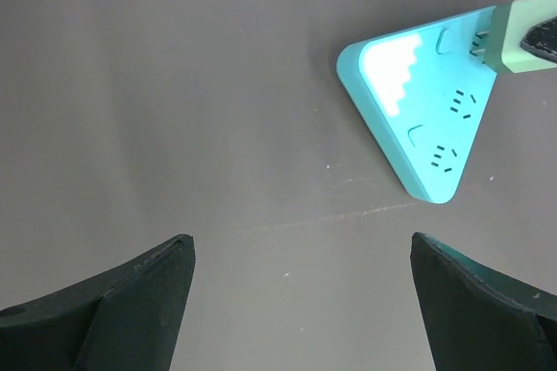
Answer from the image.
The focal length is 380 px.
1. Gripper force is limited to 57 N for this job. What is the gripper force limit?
57 N
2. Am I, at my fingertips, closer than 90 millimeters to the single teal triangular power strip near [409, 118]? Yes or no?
no
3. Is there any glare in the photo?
Yes, a bright white patch of glare sits near the upper left part of the object with slots.
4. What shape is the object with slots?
It is roughly triangular with rounded corners.
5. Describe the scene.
A teal power strip lies on a plain grey surface at the upper right, with a pale green plug-like piece at its top corner. Two dark gripper fingers reach in from the bottom corners, and the surface has a few small specks and a faint scratch.
